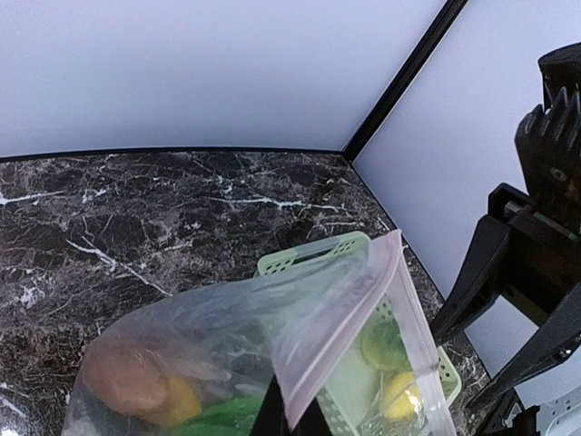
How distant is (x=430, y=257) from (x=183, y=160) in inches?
23.41

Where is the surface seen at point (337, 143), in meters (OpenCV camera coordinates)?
(0.145, -0.203, 0.807)

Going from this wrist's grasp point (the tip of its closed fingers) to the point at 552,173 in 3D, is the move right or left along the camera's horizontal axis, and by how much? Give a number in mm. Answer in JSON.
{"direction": "right", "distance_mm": 93}

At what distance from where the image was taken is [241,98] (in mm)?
554

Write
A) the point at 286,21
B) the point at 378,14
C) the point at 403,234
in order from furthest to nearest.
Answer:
the point at 403,234
the point at 378,14
the point at 286,21

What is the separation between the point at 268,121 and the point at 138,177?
297 millimetres

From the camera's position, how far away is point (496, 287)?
152 millimetres

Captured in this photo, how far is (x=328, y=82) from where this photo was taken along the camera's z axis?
0.618 meters

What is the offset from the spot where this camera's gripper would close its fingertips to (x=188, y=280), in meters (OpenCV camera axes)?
(-0.127, 0.027, 0.302)

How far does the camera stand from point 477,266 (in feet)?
0.443

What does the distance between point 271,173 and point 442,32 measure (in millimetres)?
536

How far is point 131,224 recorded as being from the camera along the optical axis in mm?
407

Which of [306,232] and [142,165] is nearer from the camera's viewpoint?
[142,165]

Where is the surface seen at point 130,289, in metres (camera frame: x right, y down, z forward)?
(-0.190, 0.087, 0.350)

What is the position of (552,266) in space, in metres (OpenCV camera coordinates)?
(0.132, 0.023, 0.111)

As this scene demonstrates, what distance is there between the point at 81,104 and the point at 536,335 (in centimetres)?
57.4

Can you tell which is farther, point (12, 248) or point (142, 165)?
point (142, 165)

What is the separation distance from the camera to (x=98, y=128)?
0.451m

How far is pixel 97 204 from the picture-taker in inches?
15.78

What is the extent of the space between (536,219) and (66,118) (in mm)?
579

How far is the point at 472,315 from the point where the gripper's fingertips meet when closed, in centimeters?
12.4

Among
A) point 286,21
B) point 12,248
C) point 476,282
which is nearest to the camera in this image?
point 476,282

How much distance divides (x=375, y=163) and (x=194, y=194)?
0.510m

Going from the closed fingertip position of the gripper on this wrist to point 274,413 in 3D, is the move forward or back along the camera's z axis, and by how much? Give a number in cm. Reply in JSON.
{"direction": "back", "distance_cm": 2.5}

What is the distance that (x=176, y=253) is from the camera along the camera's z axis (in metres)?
0.412

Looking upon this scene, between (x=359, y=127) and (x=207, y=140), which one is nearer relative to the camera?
(x=207, y=140)

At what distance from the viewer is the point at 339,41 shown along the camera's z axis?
53.9cm
